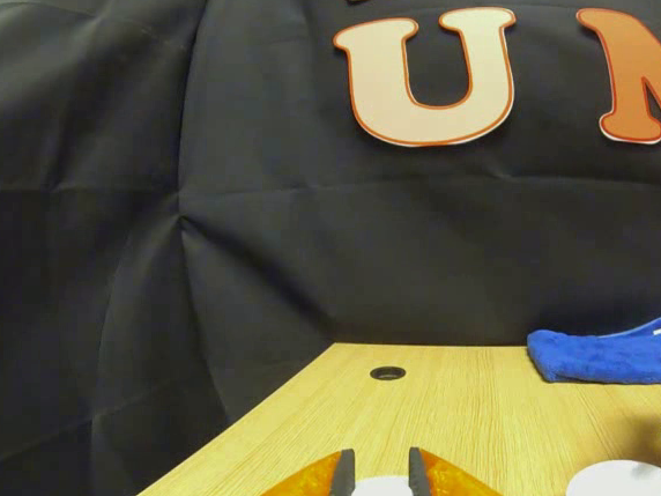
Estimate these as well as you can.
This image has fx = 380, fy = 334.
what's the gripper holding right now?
It doesn't look like it's holding anything; the fingertips are apart with a white round thing visible beyond them.
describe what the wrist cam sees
A light wood table with a blue cloth and white round items on it, in front of a black fabric backdrop with large cutout letters, and orange gripper fingers at the bottom edge.
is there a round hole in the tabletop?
Yes, there's a dark-rimmed round hole near the back of the table.
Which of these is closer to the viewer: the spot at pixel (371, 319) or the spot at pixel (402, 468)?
The spot at pixel (402, 468)
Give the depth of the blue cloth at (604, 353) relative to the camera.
About 439 millimetres
